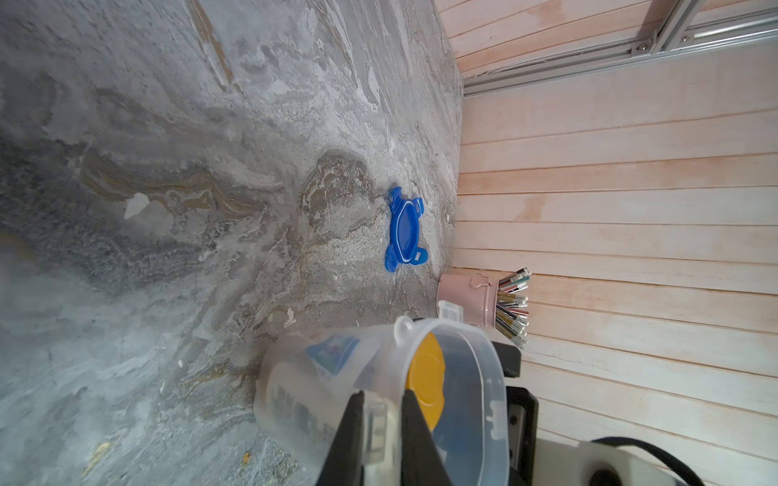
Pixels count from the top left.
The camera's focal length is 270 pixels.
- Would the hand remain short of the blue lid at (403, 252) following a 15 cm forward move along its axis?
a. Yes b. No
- a. Yes
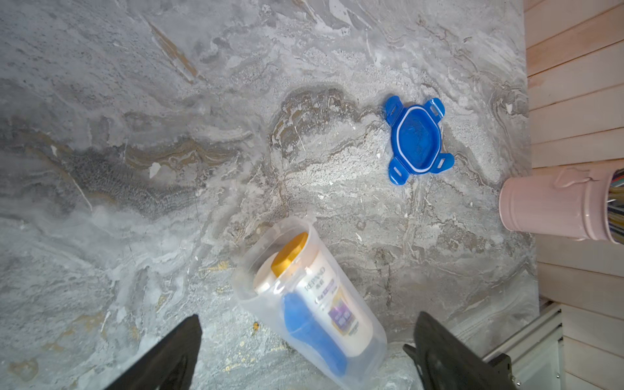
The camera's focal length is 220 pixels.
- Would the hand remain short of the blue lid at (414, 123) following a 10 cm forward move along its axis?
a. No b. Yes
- b. Yes
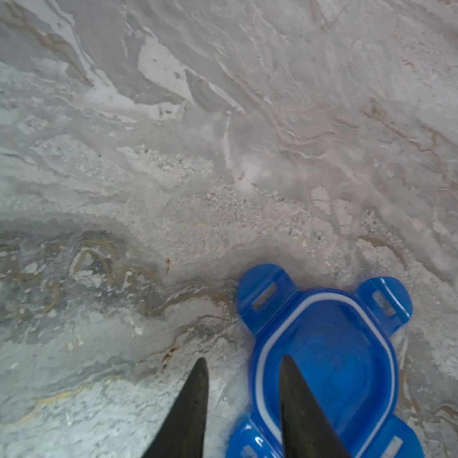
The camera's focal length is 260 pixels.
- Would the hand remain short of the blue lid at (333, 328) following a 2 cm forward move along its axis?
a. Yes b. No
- a. Yes
